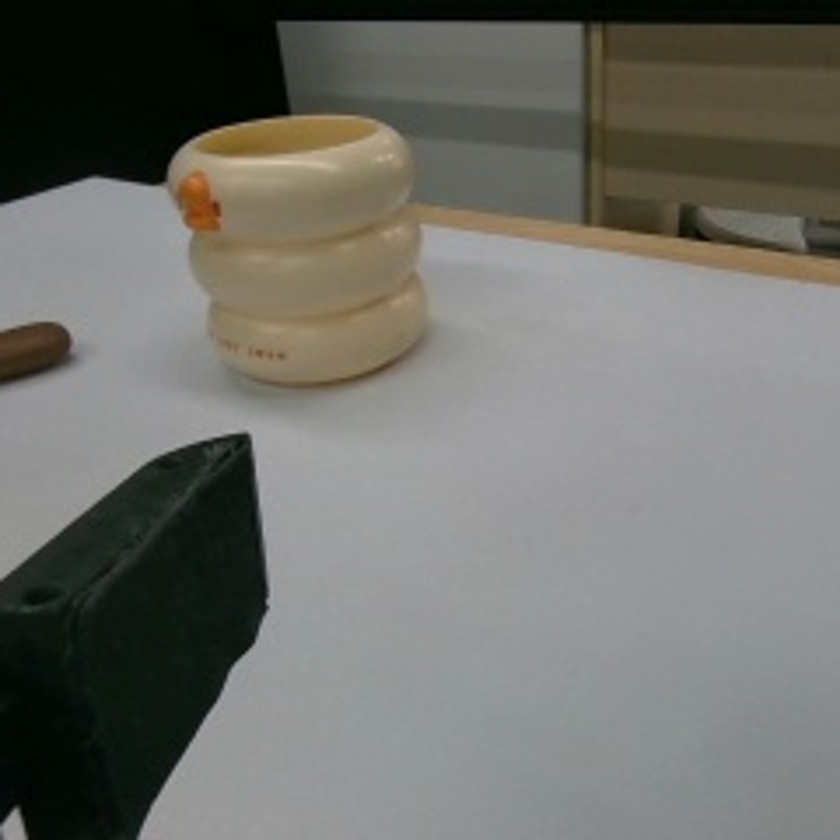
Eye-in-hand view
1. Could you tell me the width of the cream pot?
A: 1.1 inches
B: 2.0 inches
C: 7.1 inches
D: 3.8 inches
D: 3.8 inches
